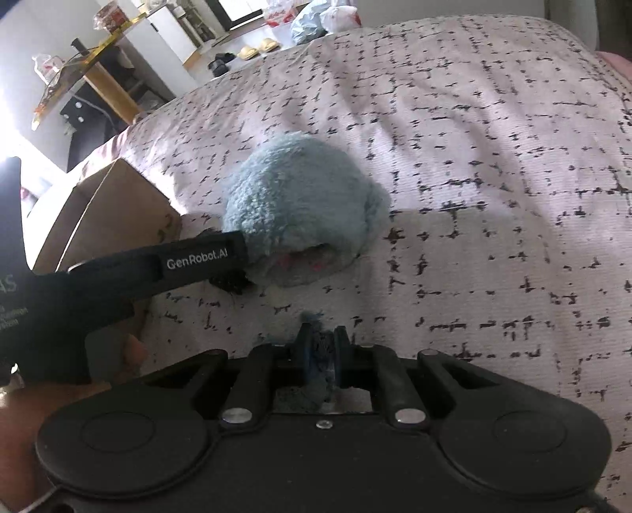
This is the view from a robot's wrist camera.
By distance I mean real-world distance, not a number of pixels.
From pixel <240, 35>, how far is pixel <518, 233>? Approximately 297.0 centimeters.
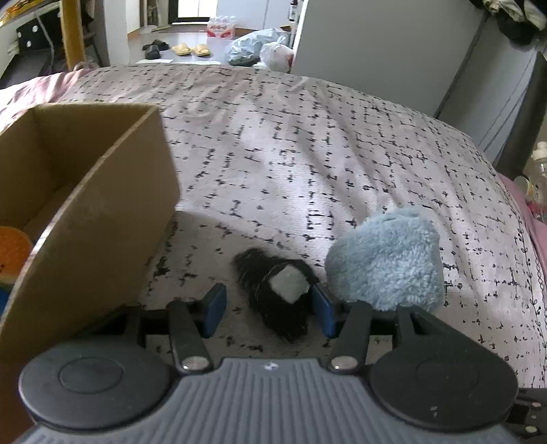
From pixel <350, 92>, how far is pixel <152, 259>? Approximately 40.4 centimeters.
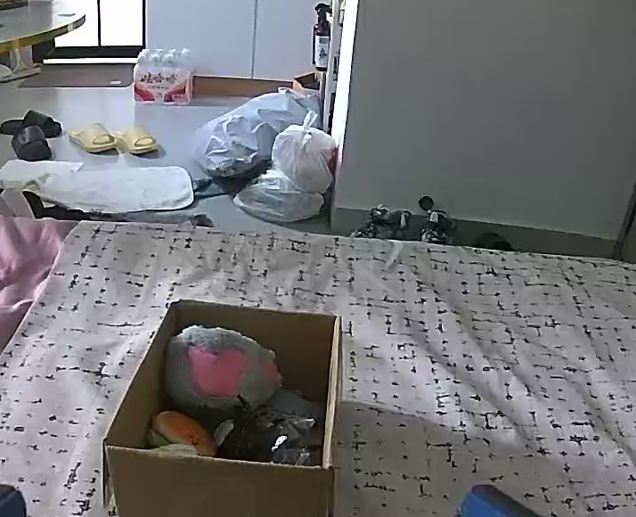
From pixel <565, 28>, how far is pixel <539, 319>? Approximately 117.0 centimeters.
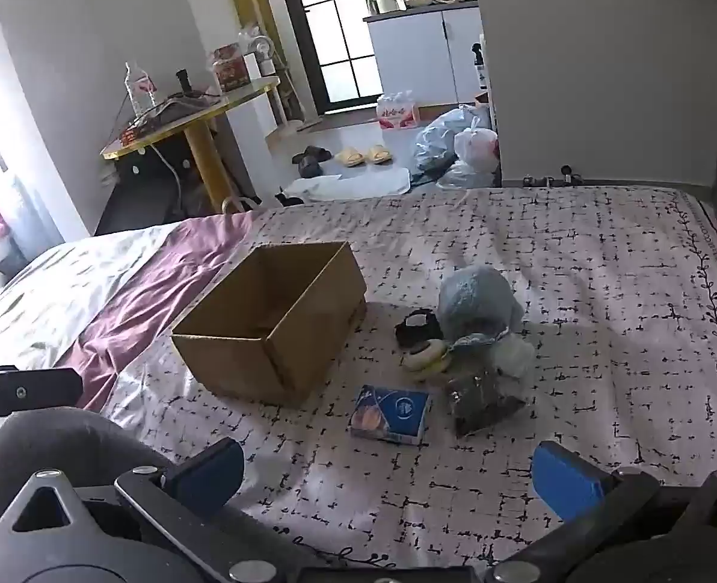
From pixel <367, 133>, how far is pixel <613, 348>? Approximately 260.3 centimeters.
